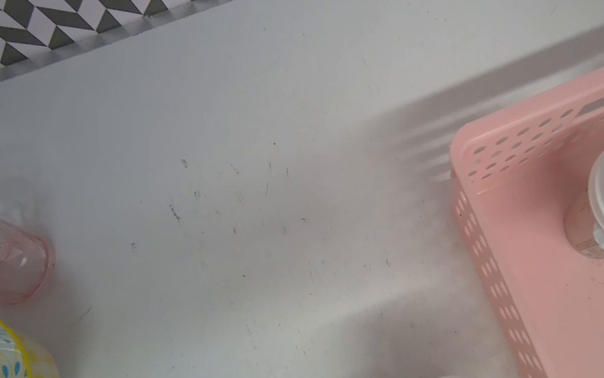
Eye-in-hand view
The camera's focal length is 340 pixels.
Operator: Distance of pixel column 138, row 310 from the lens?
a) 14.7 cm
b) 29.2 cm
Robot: b) 29.2 cm
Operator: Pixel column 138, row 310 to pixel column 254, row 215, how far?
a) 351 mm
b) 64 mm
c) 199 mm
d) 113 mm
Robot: d) 113 mm
